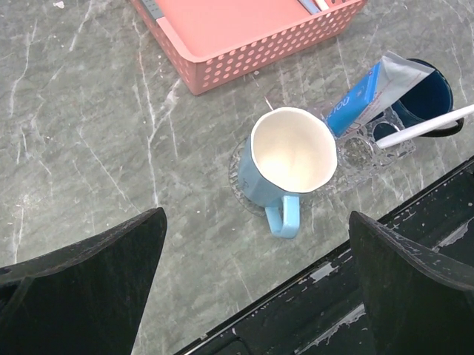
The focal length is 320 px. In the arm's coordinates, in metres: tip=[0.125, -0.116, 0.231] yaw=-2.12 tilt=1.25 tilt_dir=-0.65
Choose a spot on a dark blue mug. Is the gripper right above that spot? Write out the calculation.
Dark blue mug: pixel (426, 103)
Where the gripper would land: (207, 260)
Error right in the picture ≈ 0.271 m
Error up in the picture ≈ 0.210 m
Picture right, in the arm's axes = (cos(yaw), sin(yaw)) = (cos(-2.12), sin(-2.12)) = (-0.522, -0.853)
Picture up, in the arm's axes = (-sin(yaw), cos(yaw)) = (0.853, -0.522)
Move = error right · picture right + error up · picture up = 0.271 · (-0.522, -0.853) + 0.210 · (0.853, -0.522) = (0.038, -0.341) m
Target = tip + move = (0.125, -0.116) + (0.038, -0.341) = (0.163, -0.457) m
Distance to move = √(0.038² + (-0.341)²) = 0.343 m
Lined up (within 0.02 m)? 0.343 ≥ 0.02, so no
